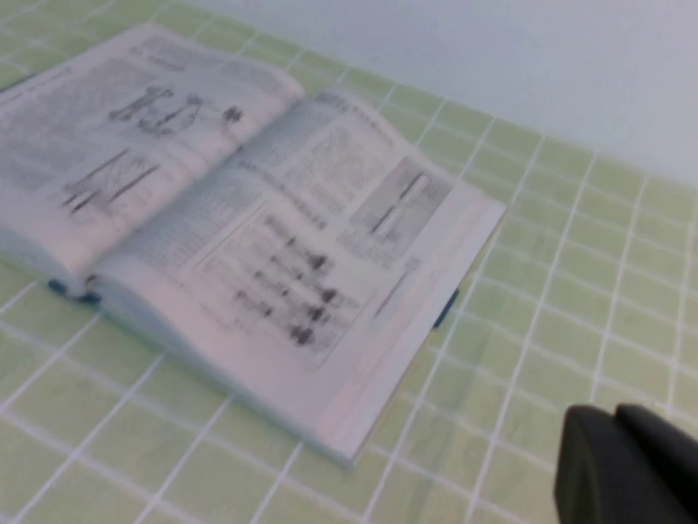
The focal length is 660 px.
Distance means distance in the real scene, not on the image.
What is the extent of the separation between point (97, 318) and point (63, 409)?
0.062 metres

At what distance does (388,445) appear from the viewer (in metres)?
0.367

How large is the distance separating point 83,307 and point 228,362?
9.9cm

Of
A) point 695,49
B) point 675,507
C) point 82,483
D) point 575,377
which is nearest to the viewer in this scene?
point 675,507

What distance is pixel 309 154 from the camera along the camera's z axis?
48.2 centimetres

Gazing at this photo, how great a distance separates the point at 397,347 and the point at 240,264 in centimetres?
11.0

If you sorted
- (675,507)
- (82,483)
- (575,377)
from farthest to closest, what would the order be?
(575,377), (82,483), (675,507)

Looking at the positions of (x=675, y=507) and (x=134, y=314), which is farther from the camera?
(x=134, y=314)

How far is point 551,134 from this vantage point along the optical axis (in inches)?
23.99

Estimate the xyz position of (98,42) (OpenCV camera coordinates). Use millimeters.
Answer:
(-217, -205, 583)

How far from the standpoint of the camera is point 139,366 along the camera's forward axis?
374mm

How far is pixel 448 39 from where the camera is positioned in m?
0.581

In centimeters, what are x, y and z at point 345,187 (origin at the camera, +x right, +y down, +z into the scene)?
(-0.1, -6.5, 48.1)

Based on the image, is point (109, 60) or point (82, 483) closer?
point (82, 483)

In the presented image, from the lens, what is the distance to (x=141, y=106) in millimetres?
499

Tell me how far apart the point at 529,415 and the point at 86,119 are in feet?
1.195

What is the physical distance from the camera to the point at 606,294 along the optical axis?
0.483 meters

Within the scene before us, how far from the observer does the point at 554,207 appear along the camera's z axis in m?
0.541

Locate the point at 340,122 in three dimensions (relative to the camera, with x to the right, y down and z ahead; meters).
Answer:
(-0.005, -0.119, 0.515)

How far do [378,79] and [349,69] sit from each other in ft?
0.096

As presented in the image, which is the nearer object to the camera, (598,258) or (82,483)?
(82,483)

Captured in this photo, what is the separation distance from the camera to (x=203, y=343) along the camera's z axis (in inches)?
14.38

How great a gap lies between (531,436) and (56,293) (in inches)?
11.56
